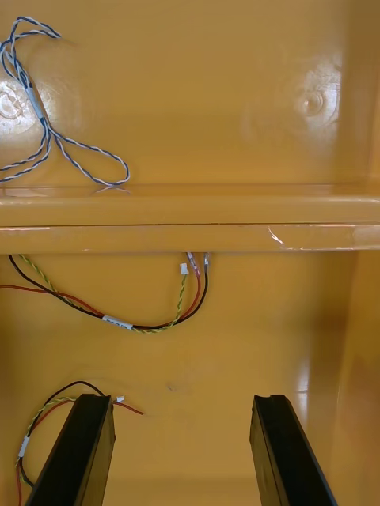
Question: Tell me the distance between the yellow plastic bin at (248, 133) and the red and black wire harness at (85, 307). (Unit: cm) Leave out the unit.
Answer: 18

